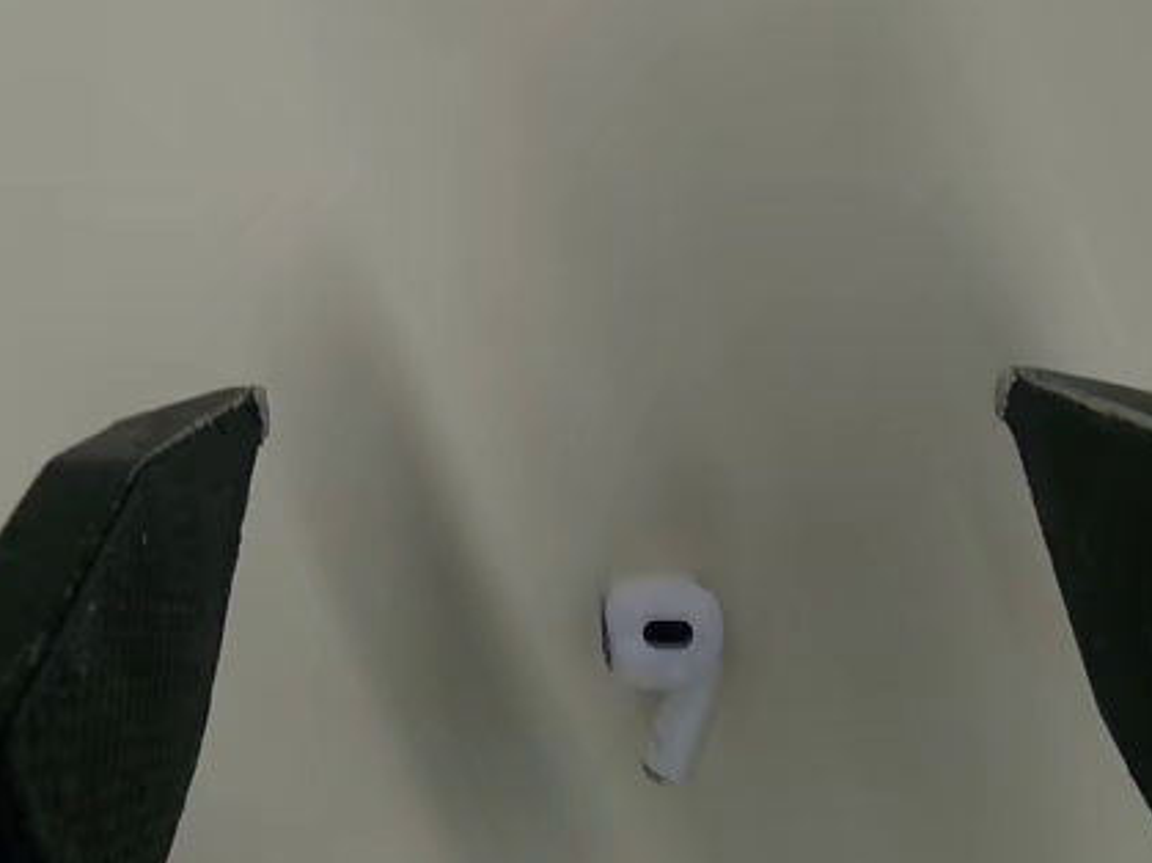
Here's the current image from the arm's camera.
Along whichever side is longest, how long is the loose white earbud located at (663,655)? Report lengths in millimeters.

27

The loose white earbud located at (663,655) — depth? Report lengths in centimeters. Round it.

13

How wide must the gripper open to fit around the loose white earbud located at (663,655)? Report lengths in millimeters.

13

